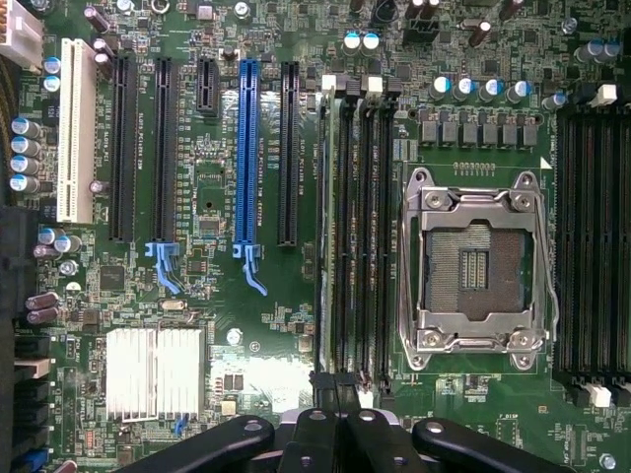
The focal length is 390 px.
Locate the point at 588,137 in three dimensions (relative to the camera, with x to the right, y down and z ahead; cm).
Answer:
(14.4, -5.5, 20.2)

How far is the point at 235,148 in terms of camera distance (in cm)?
19.9

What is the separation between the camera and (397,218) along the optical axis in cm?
20.0

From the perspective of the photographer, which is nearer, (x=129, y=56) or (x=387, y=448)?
(x=387, y=448)

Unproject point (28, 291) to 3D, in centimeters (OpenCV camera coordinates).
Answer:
(-13.9, 2.4, 18.6)

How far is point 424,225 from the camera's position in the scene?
0.194 metres

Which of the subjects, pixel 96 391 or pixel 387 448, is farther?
pixel 96 391

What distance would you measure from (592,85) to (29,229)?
11.15 inches

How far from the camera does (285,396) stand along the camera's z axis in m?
0.198

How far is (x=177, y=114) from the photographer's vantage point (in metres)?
0.197

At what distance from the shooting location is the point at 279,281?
7.82 inches

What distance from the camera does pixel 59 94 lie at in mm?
192

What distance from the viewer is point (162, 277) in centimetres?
18.2

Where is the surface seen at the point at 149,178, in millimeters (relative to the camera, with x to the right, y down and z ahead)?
(-84, -32, 196)

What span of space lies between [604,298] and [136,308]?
24.3 cm

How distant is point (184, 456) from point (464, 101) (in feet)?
0.660

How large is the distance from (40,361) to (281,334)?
0.119 metres

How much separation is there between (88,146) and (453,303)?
199 millimetres

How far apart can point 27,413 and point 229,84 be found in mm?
190

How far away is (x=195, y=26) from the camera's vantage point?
0.198m

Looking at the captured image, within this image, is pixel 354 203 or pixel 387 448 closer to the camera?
pixel 387 448
